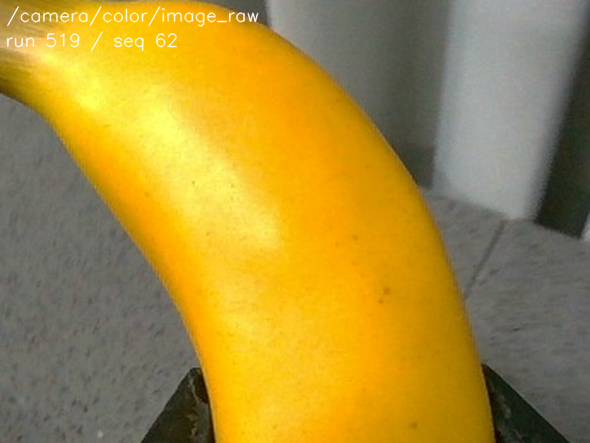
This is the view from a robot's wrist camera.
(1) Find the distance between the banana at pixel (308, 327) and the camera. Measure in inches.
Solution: approx. 3.0 in
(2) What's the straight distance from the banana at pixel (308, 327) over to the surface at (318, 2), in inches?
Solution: approx. 11.1 in
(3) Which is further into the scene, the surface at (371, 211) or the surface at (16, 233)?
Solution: the surface at (16, 233)
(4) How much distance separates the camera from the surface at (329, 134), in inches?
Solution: approx. 3.3 in
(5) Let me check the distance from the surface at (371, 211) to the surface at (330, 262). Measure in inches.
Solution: approx. 0.3 in
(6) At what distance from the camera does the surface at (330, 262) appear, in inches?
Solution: approx. 3.1 in
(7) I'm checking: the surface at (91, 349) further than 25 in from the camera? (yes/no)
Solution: no
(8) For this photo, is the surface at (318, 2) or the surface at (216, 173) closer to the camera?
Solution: the surface at (216, 173)
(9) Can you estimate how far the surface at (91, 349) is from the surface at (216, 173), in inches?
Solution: approx. 10.4 in
